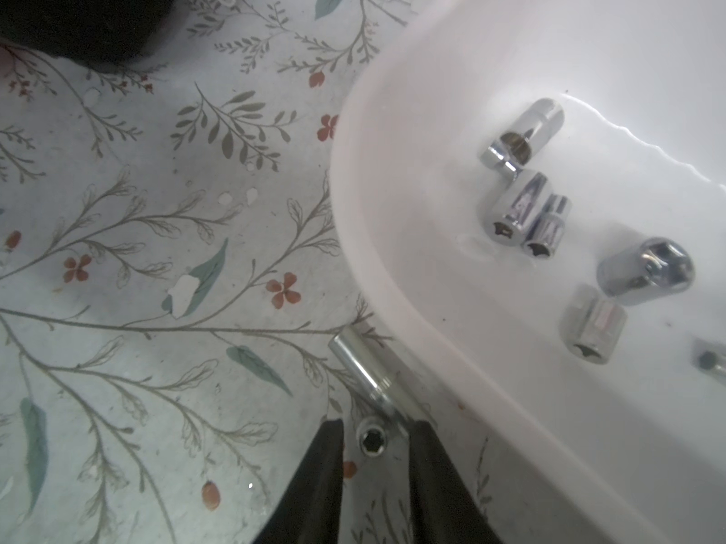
I'd like the distance from the camera to the small screw near (373, 442). A rough figure will do. Don't use digits. -> One hundred thirteen millimetres
Straight-line distance, the surface at (664, 417) to the small screw near (373, 442)? A rough figure will do. Don't use digits. -> One hundred nine millimetres
Which is nearer to us in this shot, the surface at (521, 210) or the surface at (147, 177)? -> The surface at (521, 210)
How far are the surface at (521, 210) and the surface at (525, 253) from each other? A rough figure will do. Don't use digits. -> Nineteen millimetres
I'd like the distance from the camera to the surface at (316, 238). A rough figure will do. Don't use digits. -> One hundred thirty-eight millimetres
Could you work out the distance between the surface at (147, 177) and the surface at (316, 238)? A rough figure will do. Don't use digits. -> Eighty-seven millimetres
